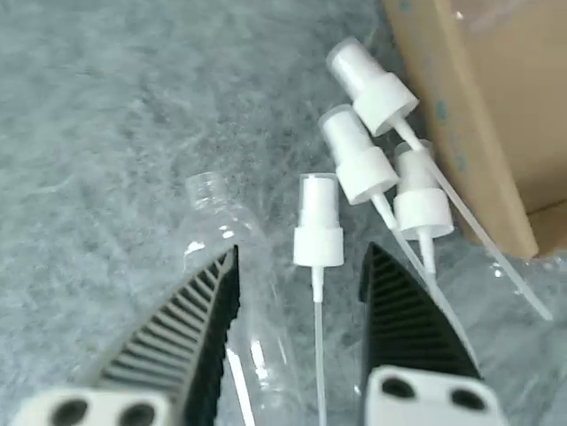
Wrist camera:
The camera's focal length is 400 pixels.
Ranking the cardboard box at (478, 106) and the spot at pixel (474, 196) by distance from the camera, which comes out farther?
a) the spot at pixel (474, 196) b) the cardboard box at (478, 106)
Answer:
a
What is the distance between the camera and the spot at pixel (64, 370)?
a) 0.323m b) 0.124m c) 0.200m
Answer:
c
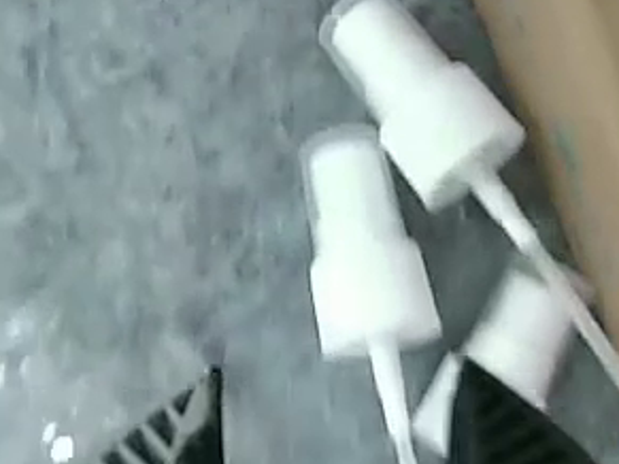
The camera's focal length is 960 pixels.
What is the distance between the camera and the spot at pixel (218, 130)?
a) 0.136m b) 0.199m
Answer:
b
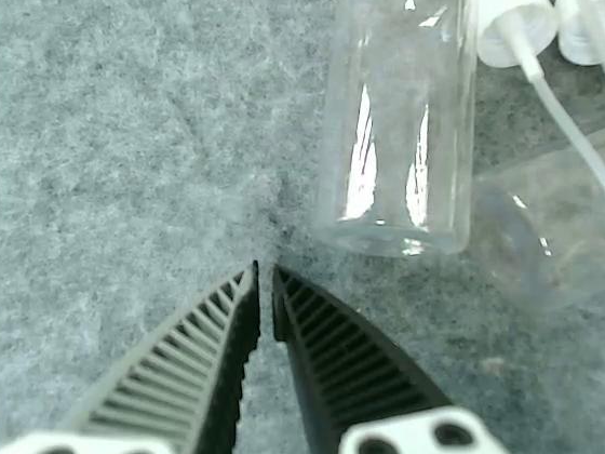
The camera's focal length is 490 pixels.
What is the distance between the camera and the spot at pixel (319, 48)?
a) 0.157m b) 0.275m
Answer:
a
